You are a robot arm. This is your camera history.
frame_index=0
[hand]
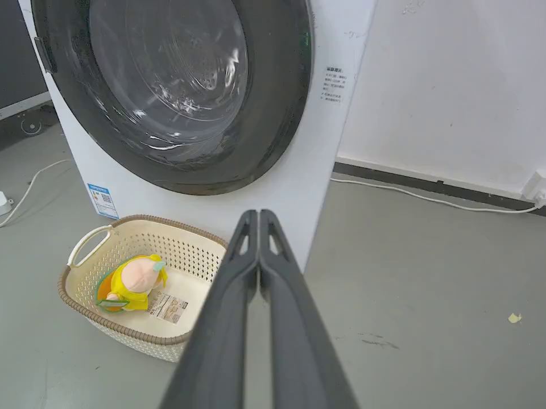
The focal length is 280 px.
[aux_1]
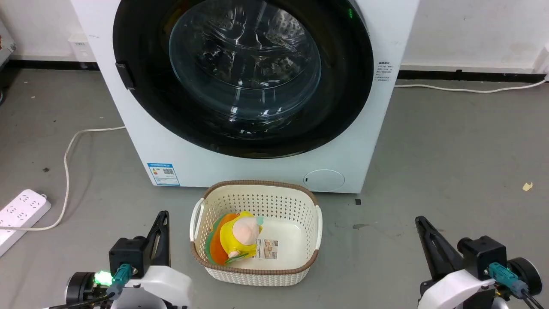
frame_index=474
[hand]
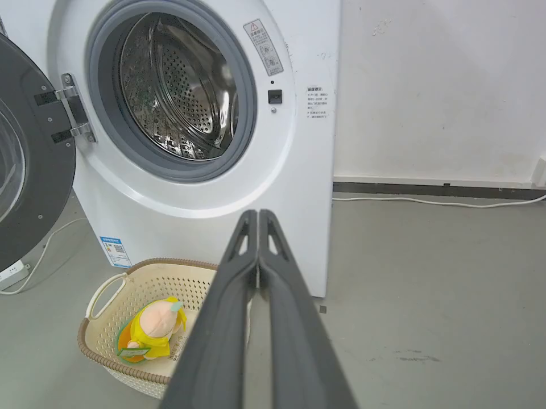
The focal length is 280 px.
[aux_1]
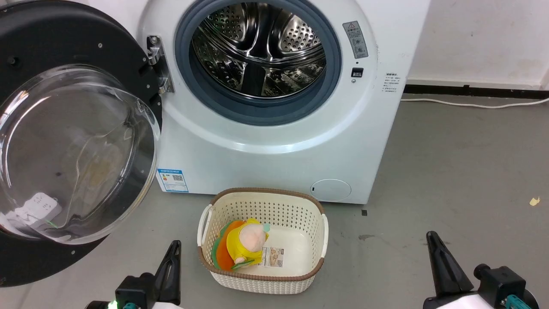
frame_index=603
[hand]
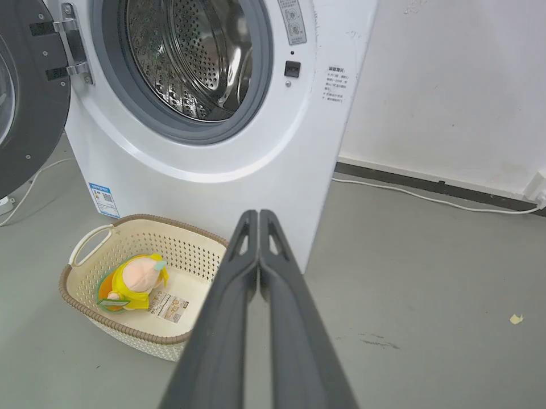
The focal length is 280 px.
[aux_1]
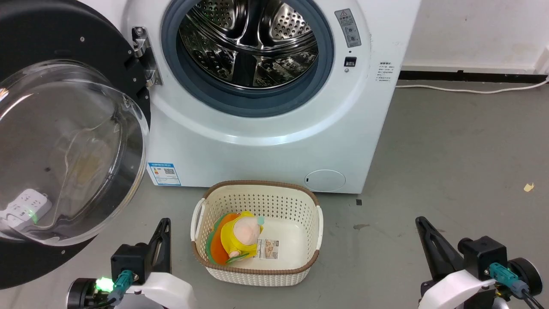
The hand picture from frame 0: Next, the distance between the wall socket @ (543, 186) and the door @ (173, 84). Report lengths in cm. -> 112.2
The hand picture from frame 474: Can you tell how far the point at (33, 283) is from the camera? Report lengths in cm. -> 78.9
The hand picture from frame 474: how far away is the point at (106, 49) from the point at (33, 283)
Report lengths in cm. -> 74.6
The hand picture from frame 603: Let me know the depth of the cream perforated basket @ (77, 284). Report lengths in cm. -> 50.3
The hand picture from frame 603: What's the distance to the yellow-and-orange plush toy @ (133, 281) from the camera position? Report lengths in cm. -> 50.8
